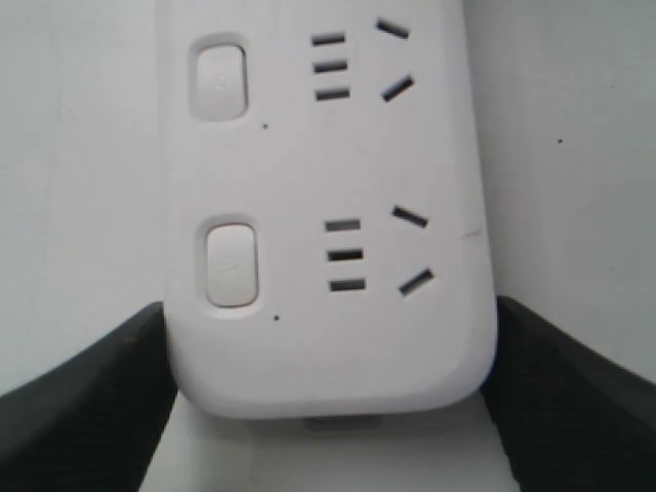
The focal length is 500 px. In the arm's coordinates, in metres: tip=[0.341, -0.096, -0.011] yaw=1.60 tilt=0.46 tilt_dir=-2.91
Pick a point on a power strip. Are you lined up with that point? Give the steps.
Power strip: pixel (328, 174)
Going straight down, the gripper lands at: (333, 357)
Error right in the image ≈ 0.000 m
Error up in the image ≈ 0.040 m
Image right, in the arm's axes = (cos(yaw), sin(yaw)) = (cos(1.60), sin(1.60)) = (-0.029, 1.000)
Image up, in the arm's axes = (-sin(yaw), cos(yaw)) = (-1.000, -0.029)
Move = error right × image right + error up × image up = 0.000 × (-0.029, 1.000) + 0.040 × (-1.000, -0.029) = (-0.040, -0.001) m
Goal = tip + move = (0.341, -0.096) + (-0.040, -0.001) = (0.301, -0.097) m
Distance to move = √((-0.040)² + (-0.001)²) = 0.040 m
Lined up (within 0.02 m)? 0.040 ≥ 0.02, so no
